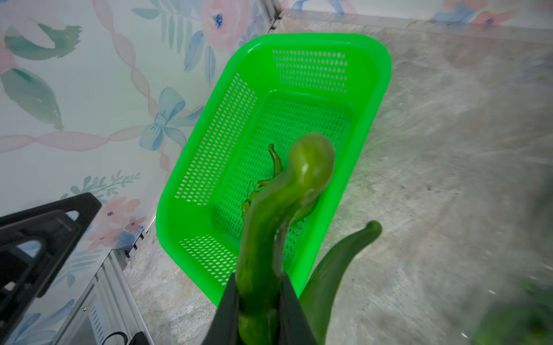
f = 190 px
Which is farther out, the point at column 128, row 330 or the point at column 428, row 80?
Answer: the point at column 128, row 330
Can you tell if the point at column 429, row 314 is more than 40 cm away from the camera? Answer yes or no.
Answer: no
Camera distance of the point at column 142, row 162? No need to be exact.
Answer: 45 cm
distance camera the point at column 232, row 268
No need to be exact.
Answer: 30 cm
How far into the scene is the point at column 111, row 25, counting from the camera? No need to be exact.
Answer: 32 cm
